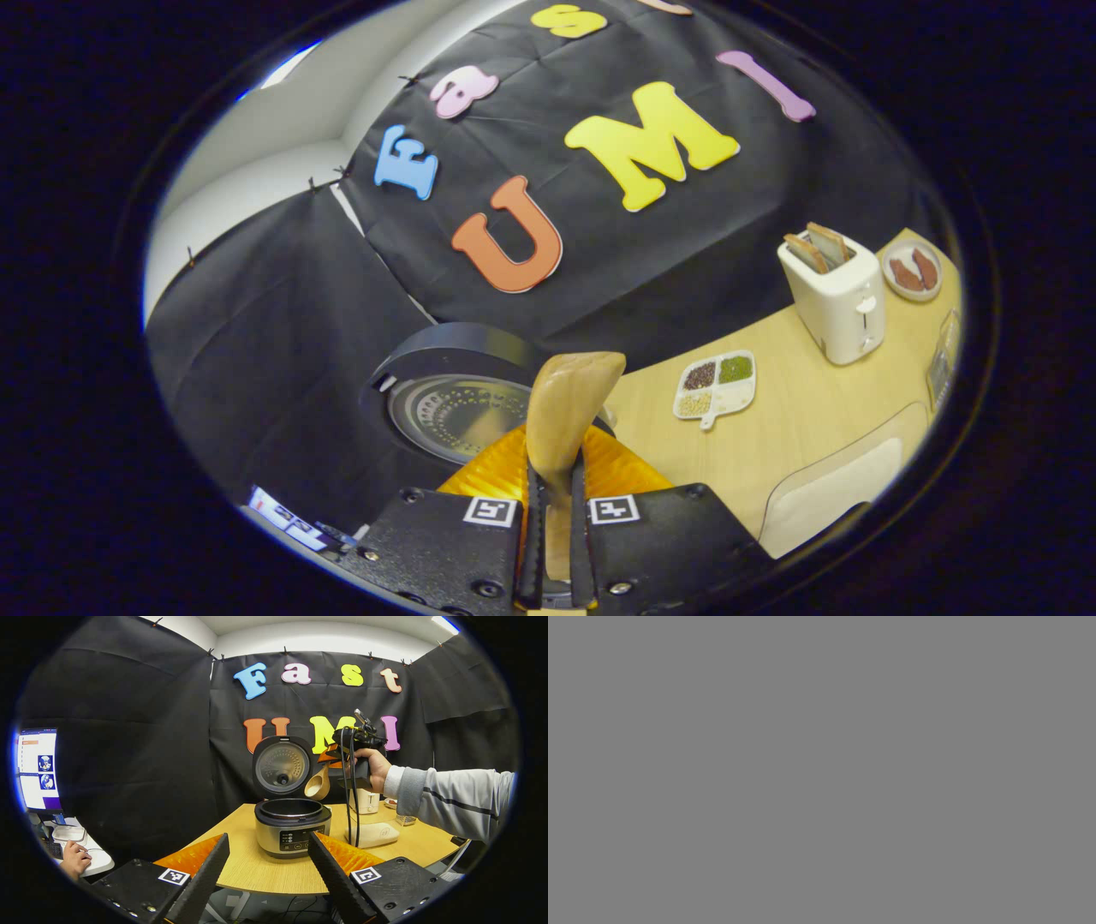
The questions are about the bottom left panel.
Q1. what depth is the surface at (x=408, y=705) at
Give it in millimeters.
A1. 951 millimeters

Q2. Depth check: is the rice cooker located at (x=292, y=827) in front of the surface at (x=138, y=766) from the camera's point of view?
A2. yes

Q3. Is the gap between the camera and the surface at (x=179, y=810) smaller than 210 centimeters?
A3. yes

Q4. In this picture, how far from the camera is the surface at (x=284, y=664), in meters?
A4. 1.08 meters

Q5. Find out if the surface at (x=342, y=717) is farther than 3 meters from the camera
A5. no

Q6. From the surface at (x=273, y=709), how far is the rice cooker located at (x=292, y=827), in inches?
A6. 38 inches

